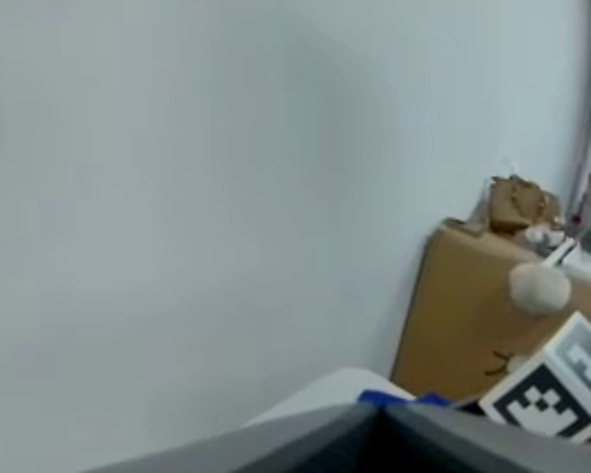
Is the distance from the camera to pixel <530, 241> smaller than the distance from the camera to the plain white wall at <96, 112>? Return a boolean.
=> false
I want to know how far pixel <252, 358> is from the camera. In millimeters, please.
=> It's about 478 mm away.
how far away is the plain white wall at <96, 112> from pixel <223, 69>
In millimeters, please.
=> It comes to 129 mm.
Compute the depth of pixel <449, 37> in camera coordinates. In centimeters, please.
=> Somewhere near 57 cm.
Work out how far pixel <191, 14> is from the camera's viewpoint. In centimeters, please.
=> The depth is 29 cm.
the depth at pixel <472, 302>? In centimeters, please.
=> Approximately 66 cm.
